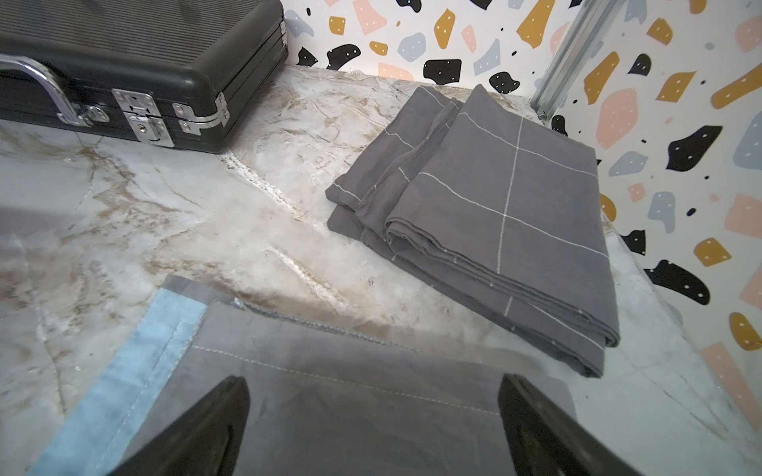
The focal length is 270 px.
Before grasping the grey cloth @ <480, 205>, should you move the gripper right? Yes
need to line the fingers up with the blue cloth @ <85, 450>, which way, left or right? Looks like left.
